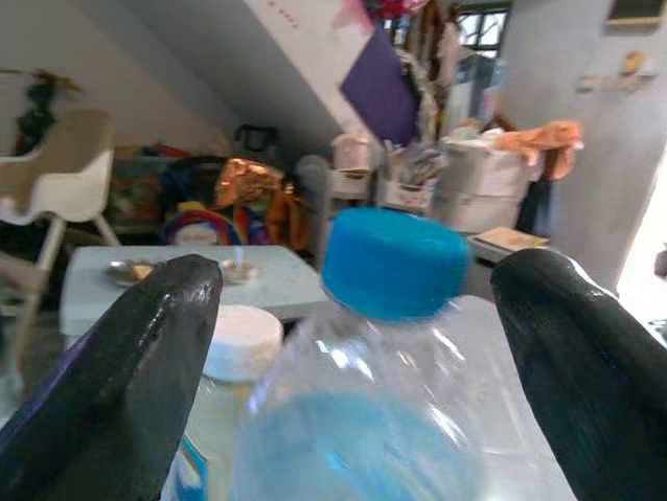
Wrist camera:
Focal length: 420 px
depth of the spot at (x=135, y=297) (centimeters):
7.3
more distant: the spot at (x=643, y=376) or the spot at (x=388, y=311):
spot at (x=388, y=311)
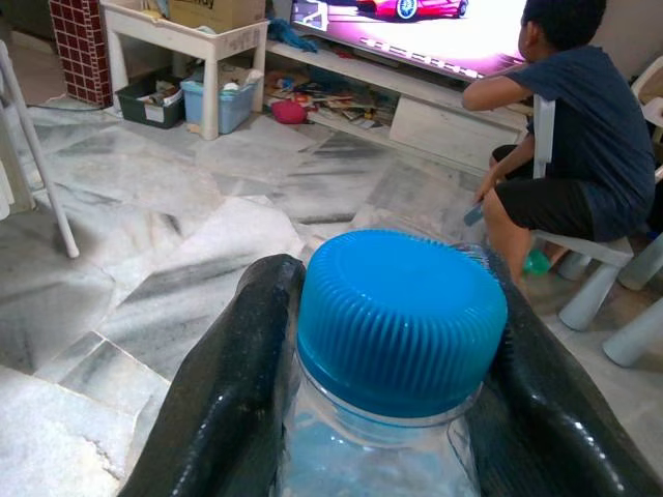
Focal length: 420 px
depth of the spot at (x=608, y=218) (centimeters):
103.8
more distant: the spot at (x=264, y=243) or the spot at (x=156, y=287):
spot at (x=264, y=243)
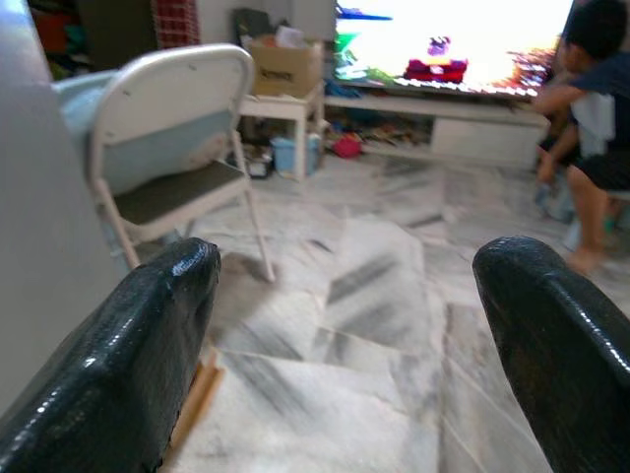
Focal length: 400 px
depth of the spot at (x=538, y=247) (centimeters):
8.9
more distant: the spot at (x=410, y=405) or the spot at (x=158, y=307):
spot at (x=410, y=405)
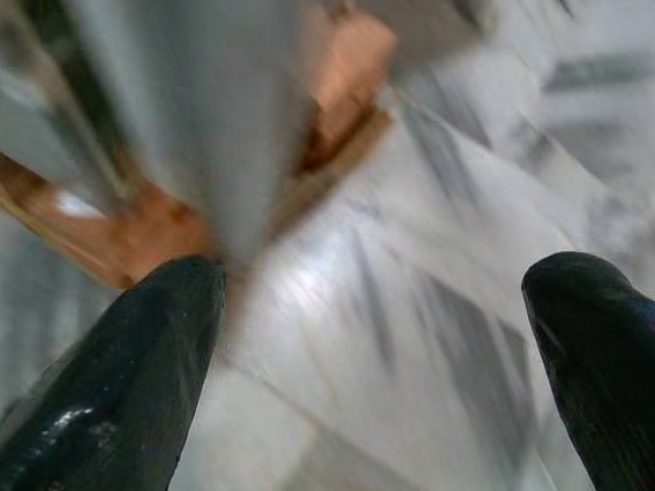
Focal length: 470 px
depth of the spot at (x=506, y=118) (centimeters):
97.7
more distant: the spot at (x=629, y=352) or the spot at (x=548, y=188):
spot at (x=548, y=188)
